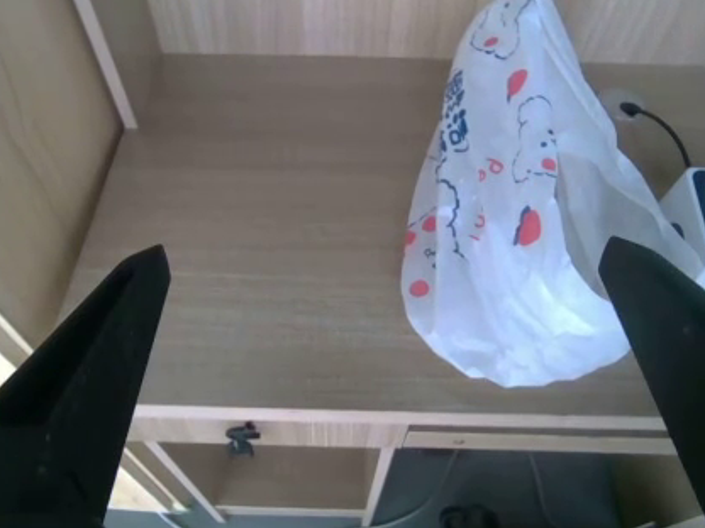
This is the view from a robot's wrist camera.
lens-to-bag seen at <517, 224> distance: 419 mm
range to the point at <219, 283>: 517 mm
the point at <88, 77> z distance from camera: 559 mm
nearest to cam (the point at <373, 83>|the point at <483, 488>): the point at <373, 83>
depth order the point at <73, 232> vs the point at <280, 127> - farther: the point at <280, 127>
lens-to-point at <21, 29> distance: 447 mm
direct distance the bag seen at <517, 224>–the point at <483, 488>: 839 mm
